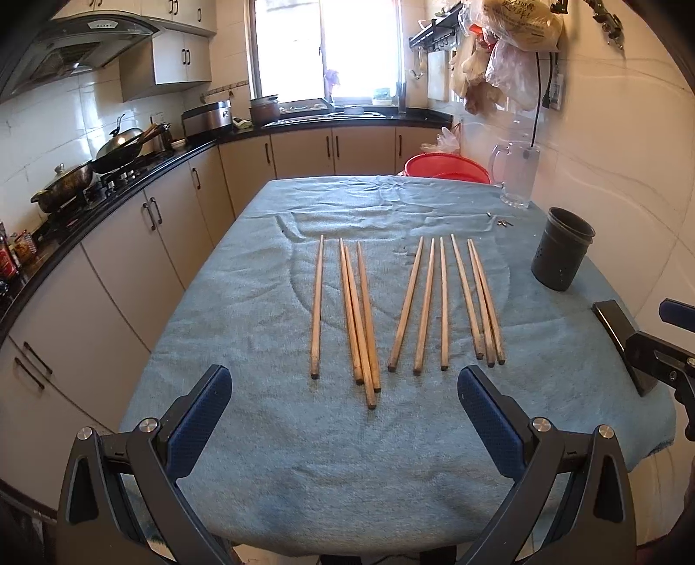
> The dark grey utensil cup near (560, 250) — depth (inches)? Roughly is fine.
11 in
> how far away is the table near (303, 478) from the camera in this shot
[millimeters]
157 mm
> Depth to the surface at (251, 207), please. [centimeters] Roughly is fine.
52 cm
